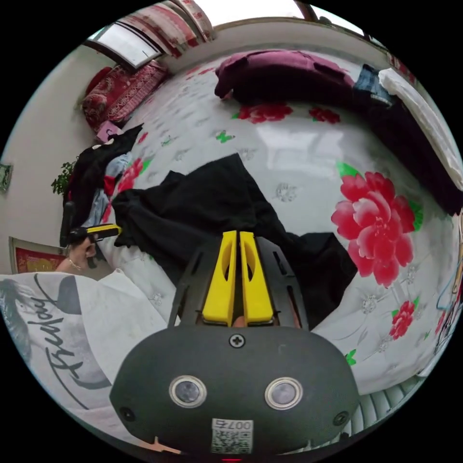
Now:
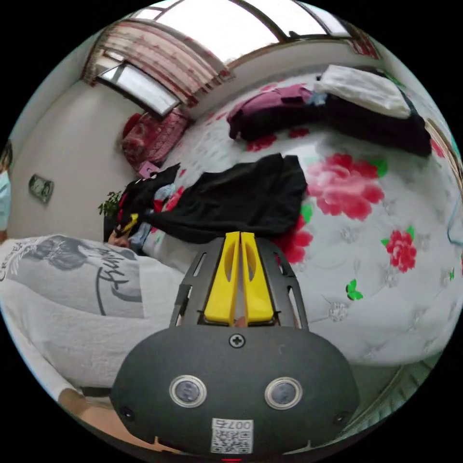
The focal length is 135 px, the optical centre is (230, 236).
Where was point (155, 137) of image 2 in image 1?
[121, 92]
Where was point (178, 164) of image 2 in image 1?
[140, 125]
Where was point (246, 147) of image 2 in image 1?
[239, 113]
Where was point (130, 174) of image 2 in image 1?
[89, 138]
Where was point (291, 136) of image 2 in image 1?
[314, 116]
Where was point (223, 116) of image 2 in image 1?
[209, 71]
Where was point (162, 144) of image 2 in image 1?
[129, 100]
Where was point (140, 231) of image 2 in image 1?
[91, 219]
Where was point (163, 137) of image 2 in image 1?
[131, 92]
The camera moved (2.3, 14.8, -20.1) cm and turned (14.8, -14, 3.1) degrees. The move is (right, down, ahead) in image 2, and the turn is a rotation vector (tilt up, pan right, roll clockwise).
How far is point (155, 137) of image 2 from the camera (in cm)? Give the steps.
Match in image 1: (121, 92)
Lens distortion: too large to triangulate
Estimated depth ≈ 166.9 cm
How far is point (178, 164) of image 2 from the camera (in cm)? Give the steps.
Match in image 1: (140, 125)
Lens distortion: too large to triangulate
Estimated depth ≈ 122.3 cm
